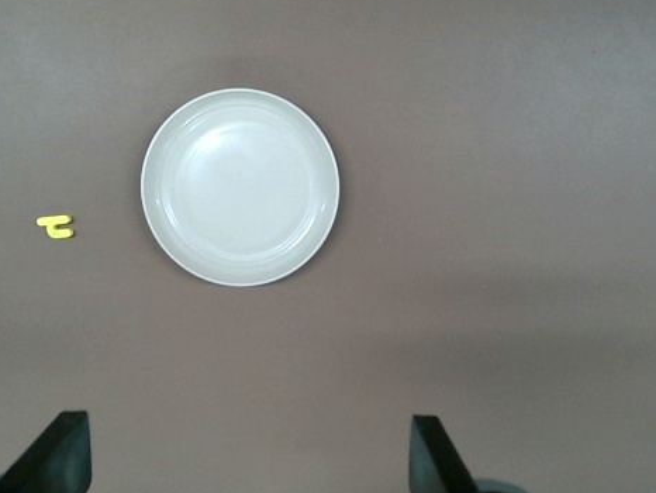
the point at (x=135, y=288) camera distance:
575mm
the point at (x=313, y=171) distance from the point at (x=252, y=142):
68mm
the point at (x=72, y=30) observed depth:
523mm
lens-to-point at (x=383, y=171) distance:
572mm
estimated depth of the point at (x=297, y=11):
537mm
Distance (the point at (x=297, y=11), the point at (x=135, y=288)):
333mm
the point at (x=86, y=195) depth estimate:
553mm
